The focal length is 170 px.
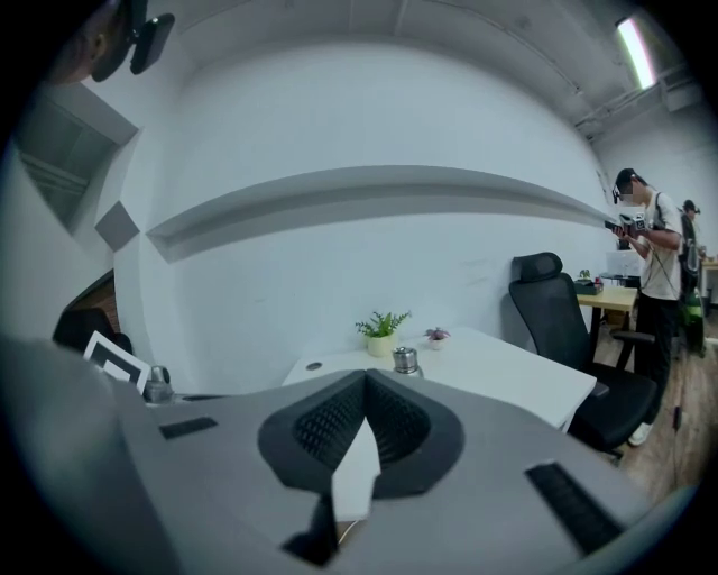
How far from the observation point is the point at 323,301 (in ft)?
2.342

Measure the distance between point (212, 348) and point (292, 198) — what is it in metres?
0.847

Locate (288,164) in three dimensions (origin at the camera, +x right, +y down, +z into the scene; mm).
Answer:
(-288, -457, 530)

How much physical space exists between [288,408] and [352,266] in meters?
0.675

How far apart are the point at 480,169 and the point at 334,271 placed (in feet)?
2.705

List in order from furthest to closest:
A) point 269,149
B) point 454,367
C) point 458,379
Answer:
point 269,149 → point 454,367 → point 458,379

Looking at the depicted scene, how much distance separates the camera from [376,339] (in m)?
0.622

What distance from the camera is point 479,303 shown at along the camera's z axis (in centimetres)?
78.7

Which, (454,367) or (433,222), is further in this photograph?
(433,222)

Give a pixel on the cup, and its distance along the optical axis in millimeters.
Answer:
(404,363), 332 millimeters

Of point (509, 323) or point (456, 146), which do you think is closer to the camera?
point (456, 146)

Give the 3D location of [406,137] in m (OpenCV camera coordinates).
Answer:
(0.174, -0.620, 0.567)

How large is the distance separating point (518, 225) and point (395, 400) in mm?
1261

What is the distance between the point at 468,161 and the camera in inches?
23.39

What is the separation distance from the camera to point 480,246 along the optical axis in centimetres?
77.8

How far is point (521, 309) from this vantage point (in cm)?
66.4

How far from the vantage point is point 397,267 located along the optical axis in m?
0.740

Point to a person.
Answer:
[651, 271]

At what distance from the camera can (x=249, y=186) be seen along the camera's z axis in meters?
0.523
